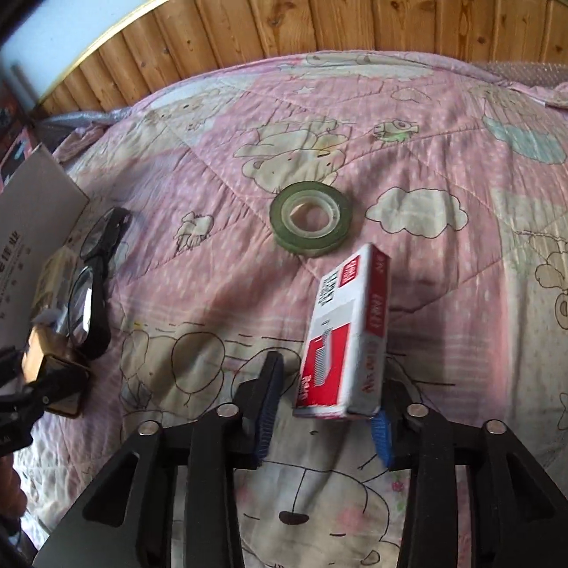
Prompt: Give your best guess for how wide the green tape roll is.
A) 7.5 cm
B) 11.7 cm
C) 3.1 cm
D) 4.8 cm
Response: D)

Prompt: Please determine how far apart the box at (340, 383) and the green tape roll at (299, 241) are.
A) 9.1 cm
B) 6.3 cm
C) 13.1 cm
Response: A)

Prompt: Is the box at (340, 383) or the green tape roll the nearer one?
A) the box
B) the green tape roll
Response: A)

